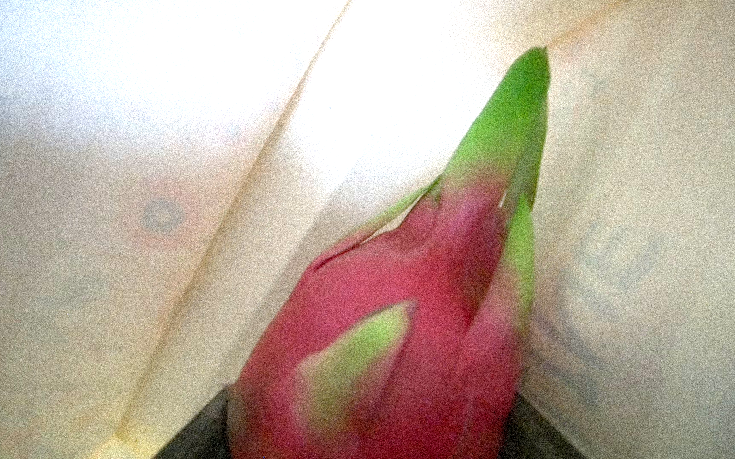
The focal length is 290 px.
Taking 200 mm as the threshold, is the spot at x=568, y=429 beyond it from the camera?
no
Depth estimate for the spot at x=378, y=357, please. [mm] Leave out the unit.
68
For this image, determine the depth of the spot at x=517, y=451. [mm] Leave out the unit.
75
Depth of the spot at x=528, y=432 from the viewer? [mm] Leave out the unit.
71
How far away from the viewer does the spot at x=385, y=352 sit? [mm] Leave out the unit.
68
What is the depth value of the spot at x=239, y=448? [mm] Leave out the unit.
69
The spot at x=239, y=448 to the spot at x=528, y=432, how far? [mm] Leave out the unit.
73
